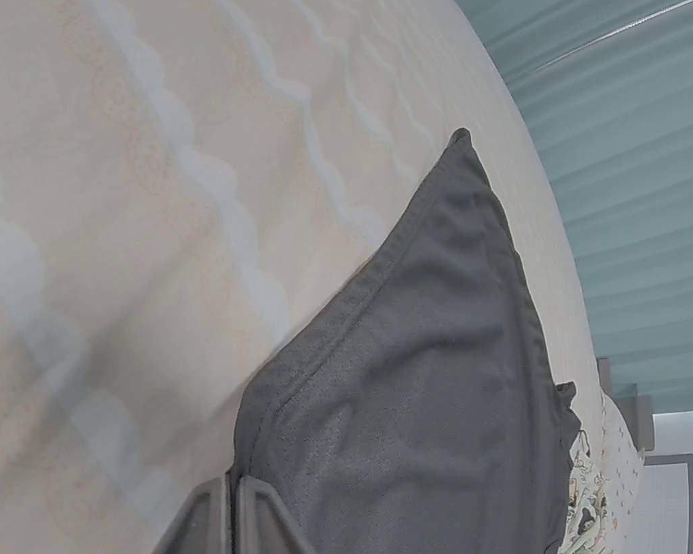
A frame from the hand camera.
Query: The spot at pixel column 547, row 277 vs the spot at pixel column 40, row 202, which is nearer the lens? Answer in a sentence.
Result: The spot at pixel column 40, row 202 is closest.
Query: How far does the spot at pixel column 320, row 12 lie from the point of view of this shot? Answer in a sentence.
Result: That's 23.9 cm.
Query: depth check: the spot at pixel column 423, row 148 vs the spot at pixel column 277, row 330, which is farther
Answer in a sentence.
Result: I think the spot at pixel column 423, row 148.
